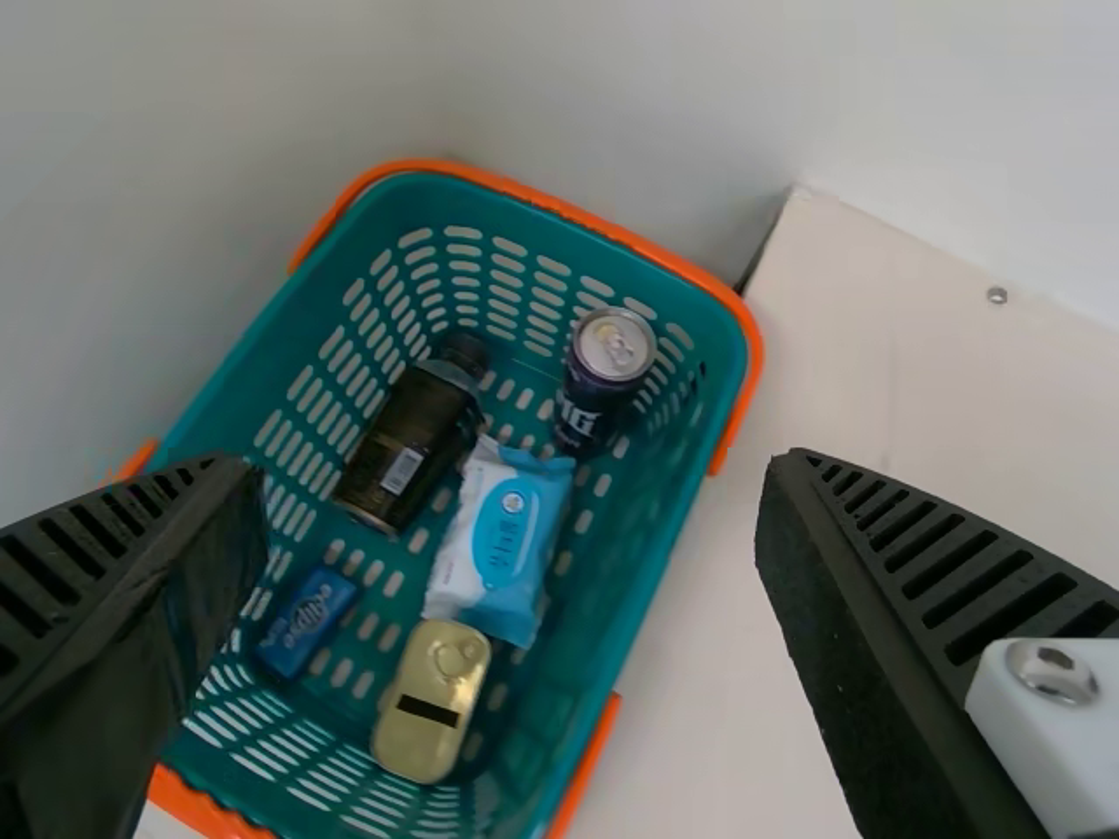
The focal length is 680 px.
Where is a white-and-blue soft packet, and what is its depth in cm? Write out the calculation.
Location: (499, 540)
Edges: (476, 627), (527, 453)
Size in the image = √((527 - 476)² + (627 - 453)²) = 181 px
Actual size ≈ 13.7 cm
Depth = focal length × actual size / size in the image = 680 × 13.7 / 181 = 51.5 cm
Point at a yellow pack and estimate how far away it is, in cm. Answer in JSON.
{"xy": [432, 703], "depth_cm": 45.1}
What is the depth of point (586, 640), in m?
0.372
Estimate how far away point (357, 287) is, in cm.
44.1
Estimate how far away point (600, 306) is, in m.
0.497
